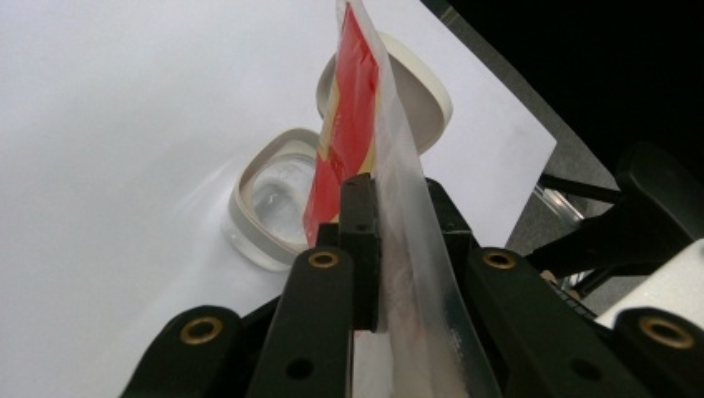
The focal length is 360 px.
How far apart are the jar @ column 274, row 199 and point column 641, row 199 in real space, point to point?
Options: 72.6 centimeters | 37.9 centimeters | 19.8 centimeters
37.9 centimeters
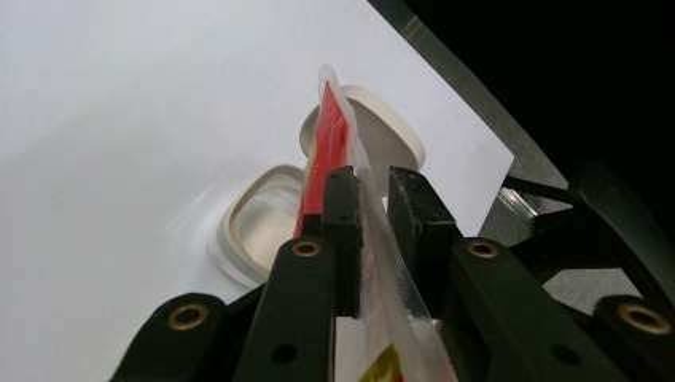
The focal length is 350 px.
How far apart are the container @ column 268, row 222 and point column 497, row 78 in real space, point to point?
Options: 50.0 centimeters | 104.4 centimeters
104.4 centimeters
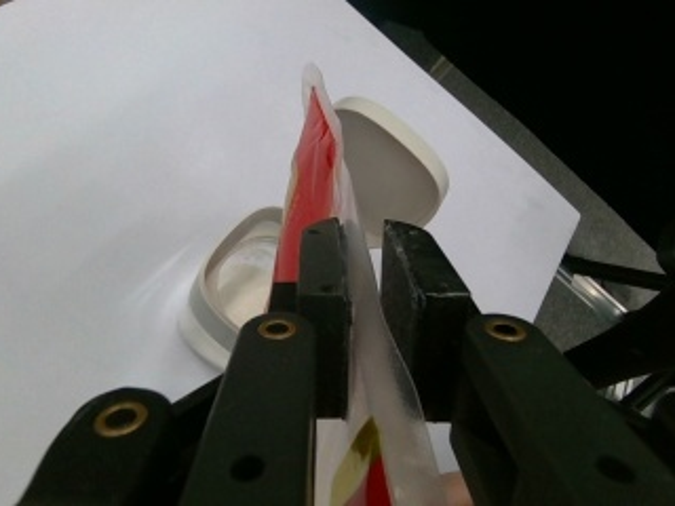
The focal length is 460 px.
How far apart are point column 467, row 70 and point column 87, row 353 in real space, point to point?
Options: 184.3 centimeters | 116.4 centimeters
116.4 centimeters
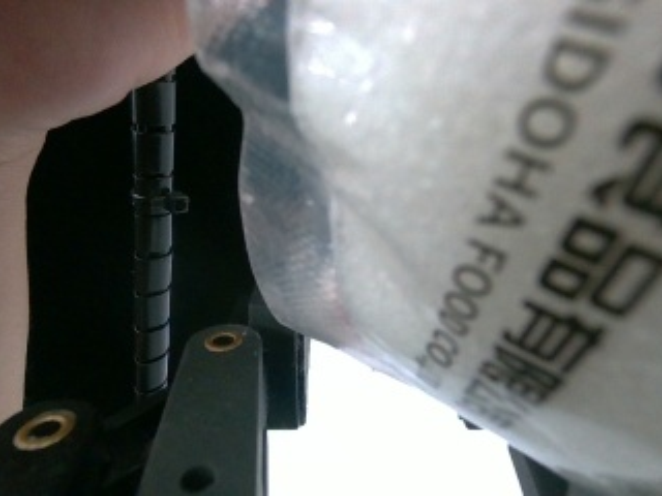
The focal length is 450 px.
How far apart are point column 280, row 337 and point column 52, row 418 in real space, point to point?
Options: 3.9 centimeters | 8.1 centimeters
3.9 centimeters
